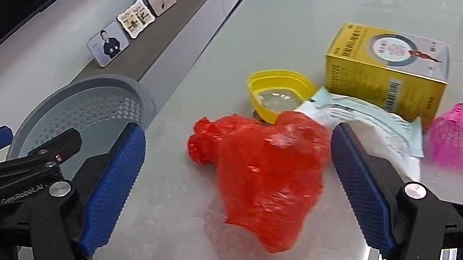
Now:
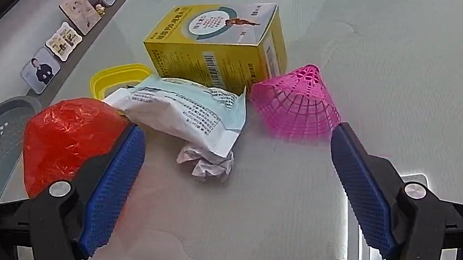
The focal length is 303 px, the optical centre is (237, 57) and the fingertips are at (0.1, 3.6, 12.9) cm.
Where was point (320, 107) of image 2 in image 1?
out of view
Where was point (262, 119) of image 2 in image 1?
[429, 148]
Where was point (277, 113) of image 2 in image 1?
[440, 144]
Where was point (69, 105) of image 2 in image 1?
[303, 122]
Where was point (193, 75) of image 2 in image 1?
[366, 96]
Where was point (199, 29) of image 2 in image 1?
[386, 54]
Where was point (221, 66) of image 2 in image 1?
[403, 94]
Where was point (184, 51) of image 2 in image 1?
[371, 73]
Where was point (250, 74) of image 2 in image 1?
[425, 106]
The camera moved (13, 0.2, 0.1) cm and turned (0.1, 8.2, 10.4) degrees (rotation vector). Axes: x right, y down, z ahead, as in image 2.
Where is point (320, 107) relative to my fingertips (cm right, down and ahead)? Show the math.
In image 1: out of view, so can't triangulate
Estimated depth ~ 21.7 cm
Right of the camera ~ 6.1 cm
Down from the camera ~ 3.7 cm
Offset = (right, down, depth) - fingertips = (6.1, 3.7, 21.7) - (0.1, 3.6, 12.9) = (6.0, 0.1, 8.8) cm
Between the fingers? no
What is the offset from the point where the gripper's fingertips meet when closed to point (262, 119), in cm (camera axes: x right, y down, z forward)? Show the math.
In image 1: (429, 148)
Lens distortion: too large to triangulate
Estimated depth ~ 24.3 cm
Right of the camera = (x - centre x) * depth / focal length = (262 - 237) * 24.3 / 303 = 2.0 cm
Down from the camera = (y - centre y) * depth / focal length = (119 - 57) * 24.3 / 303 = 5.0 cm
Offset = (right, down, depth) - fingertips = (2.0, 5.0, 24.3) - (0.1, 3.6, 12.9) = (1.9, 1.4, 11.4) cm
Between the fingers? no
